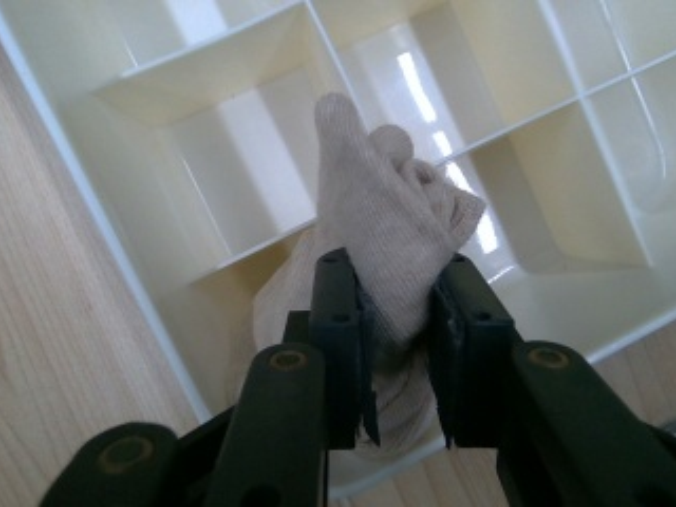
> Measure the straight-line distance from the point at (672, 100) to the beige rolled sock located at (383, 227).
15.8cm
> Where along the depth axis is the beige rolled sock located at (383, 227), counting from the camera?
8.9cm
> Let me know the depth of the point at (216, 68).
14.3cm
> How far away from the viewer does the point at (358, 70) sit?
17.5cm
> What's the z-distance of the point at (495, 30) from the camera?
16.0cm
> I want to know how far the point at (579, 26) is from the camera.
18.2cm
> Depth to the point at (176, 102), please.
15.4cm
